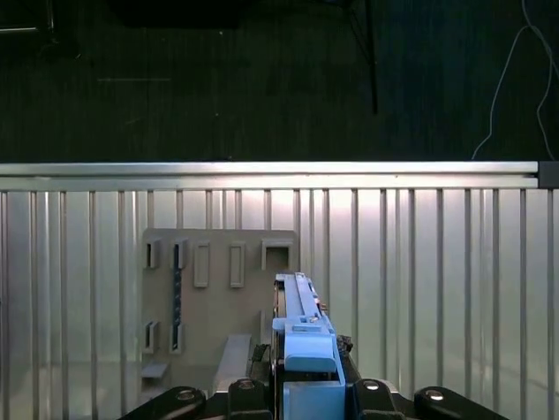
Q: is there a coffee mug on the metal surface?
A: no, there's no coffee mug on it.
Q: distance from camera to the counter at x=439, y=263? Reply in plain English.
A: About 48.3cm.
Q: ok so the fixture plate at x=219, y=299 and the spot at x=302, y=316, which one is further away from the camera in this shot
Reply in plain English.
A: The fixture plate sits farther back.
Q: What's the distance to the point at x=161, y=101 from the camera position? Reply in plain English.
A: Somewhere near 127.4cm.
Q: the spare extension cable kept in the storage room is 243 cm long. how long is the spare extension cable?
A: it's 243 cm long.
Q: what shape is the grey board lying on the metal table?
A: it's roughly rectangular with rounded corners.
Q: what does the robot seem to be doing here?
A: handling a part near a slotted board
